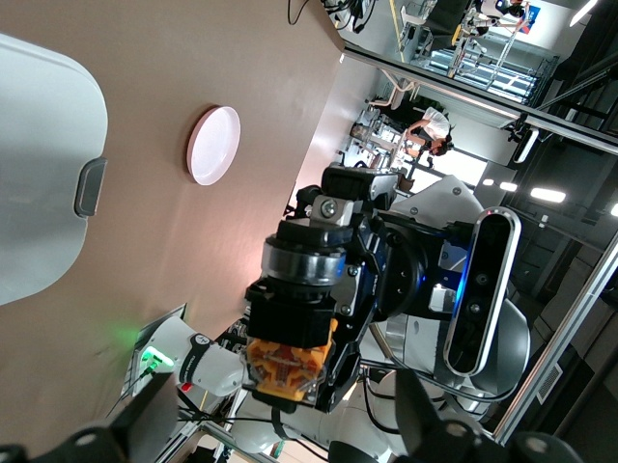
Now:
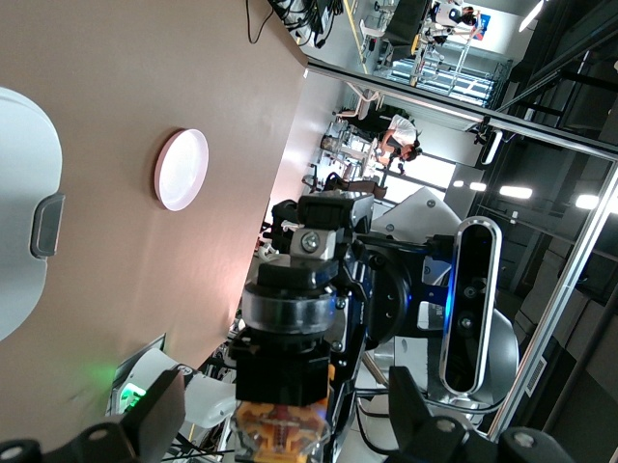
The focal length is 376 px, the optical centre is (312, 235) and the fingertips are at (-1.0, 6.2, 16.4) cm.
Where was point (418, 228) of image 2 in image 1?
[441, 213]
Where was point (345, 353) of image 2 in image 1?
[352, 317]
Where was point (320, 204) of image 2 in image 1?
[342, 176]
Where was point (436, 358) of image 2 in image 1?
[443, 340]
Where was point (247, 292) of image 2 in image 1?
[267, 244]
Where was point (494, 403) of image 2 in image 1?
[499, 394]
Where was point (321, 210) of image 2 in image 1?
[342, 182]
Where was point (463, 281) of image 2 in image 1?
[476, 268]
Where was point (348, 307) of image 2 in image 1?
[360, 276]
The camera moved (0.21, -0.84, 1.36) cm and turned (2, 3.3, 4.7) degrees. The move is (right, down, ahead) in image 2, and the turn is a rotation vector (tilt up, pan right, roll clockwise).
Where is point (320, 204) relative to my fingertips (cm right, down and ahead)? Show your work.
Match in image 1: (342, 176)
Lens distortion: small, but the shift is too small to rely on once the turn is undone
Estimated depth ≈ 20.8 cm
Right of the camera = (x − centre x) × depth ÷ focal length = (320 − 312) × 20.8 ÷ 376 = 0.4 cm
Down from the camera = (y − centre y) × depth ÷ focal length = (204 − 235) × 20.8 ÷ 376 = -1.7 cm
Offset = (right, down, depth) − fingertips = (0.4, -1.7, 20.8) − (-1.0, 6.2, 16.4) = (1.4, -7.9, 4.4) cm
Would closing now pinch that exact spot? no
